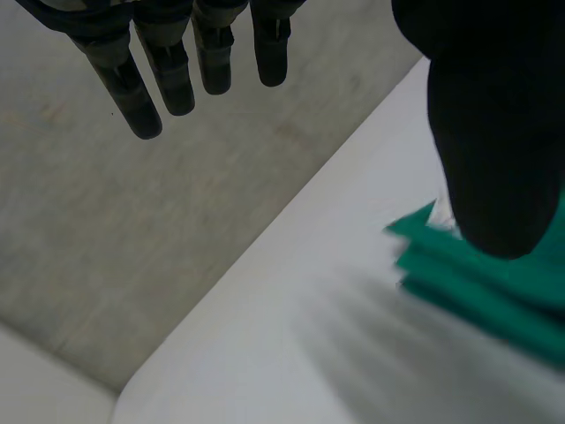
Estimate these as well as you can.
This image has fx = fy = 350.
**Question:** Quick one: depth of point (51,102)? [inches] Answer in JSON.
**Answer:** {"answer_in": 22.3}

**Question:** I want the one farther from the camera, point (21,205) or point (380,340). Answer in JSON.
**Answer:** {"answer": "point (21,205)"}

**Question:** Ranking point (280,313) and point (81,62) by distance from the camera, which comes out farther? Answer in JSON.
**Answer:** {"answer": "point (81,62)"}

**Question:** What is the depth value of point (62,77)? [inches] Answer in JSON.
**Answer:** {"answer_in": 22.3}

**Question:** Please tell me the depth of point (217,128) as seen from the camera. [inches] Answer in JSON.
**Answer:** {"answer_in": 25.7}

